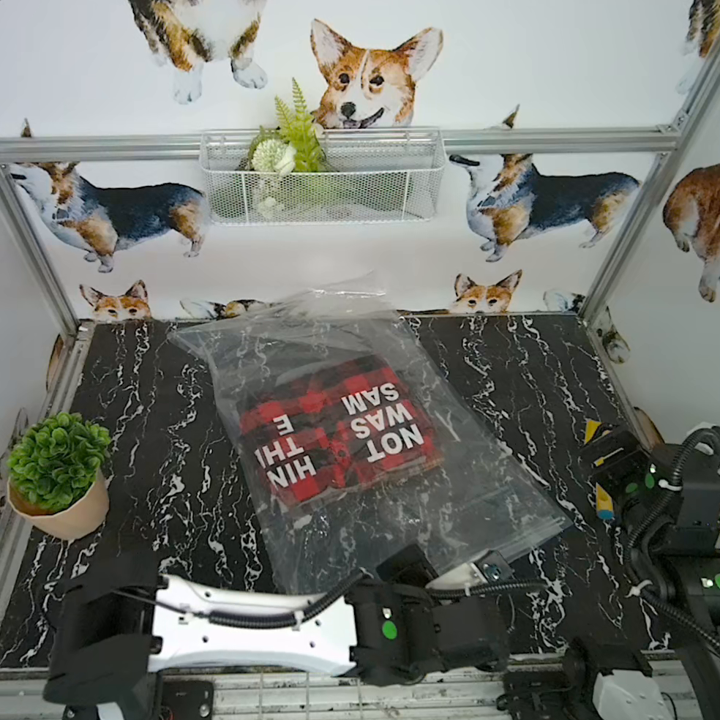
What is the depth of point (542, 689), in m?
0.763
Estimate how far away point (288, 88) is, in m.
0.794
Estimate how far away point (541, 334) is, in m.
1.214
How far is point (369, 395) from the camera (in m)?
0.978
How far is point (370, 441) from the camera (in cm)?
93.0
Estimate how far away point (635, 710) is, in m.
0.602
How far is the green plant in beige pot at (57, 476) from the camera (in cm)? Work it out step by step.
Edges: (7, 474), (107, 477)
True size ≈ 14.6 cm
Size in pixels = √((107 − 7)² + (477 − 474)²) = 100 px
Focal length ≈ 550 px
Depth = focal length × true size / size in pixels = 550 × 14.6 / 100 = 80.3 cm
